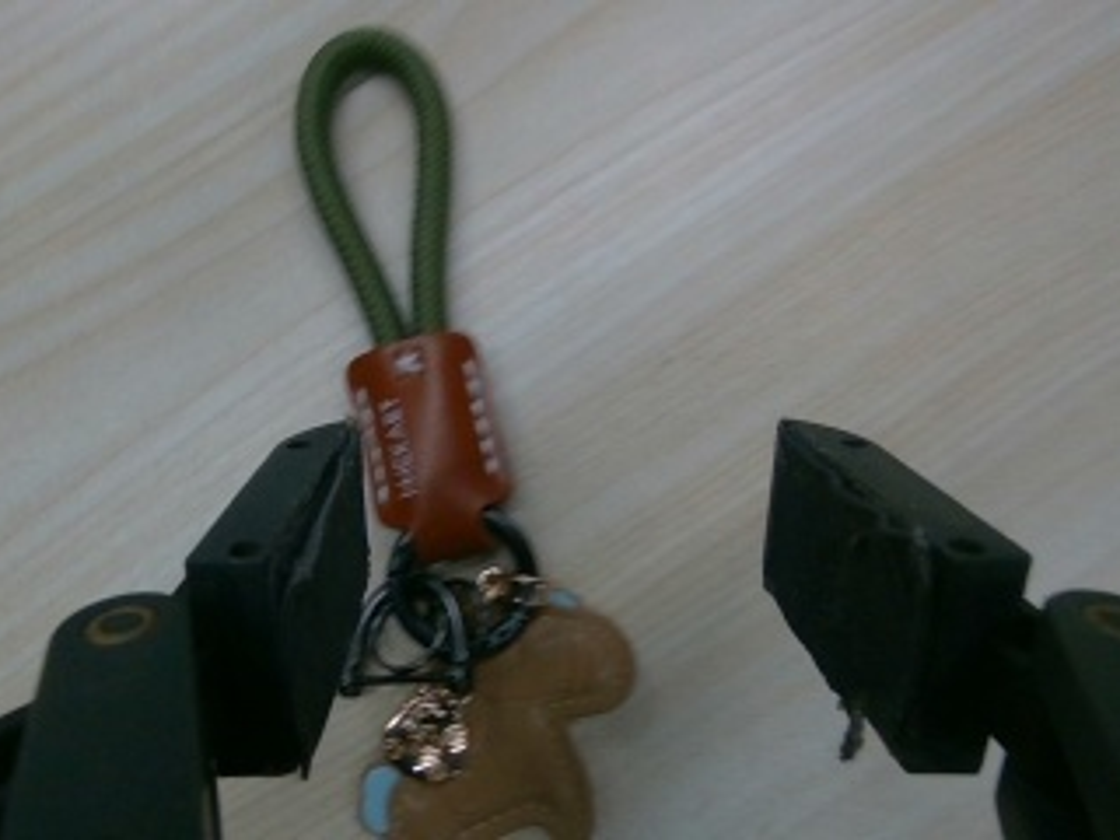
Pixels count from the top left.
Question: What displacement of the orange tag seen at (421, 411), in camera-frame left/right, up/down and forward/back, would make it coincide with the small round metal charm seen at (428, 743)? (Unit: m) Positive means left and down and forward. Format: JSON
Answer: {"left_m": -0.001, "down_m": 0.060, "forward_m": -0.001}

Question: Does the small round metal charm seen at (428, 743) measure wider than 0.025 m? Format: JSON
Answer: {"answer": false}

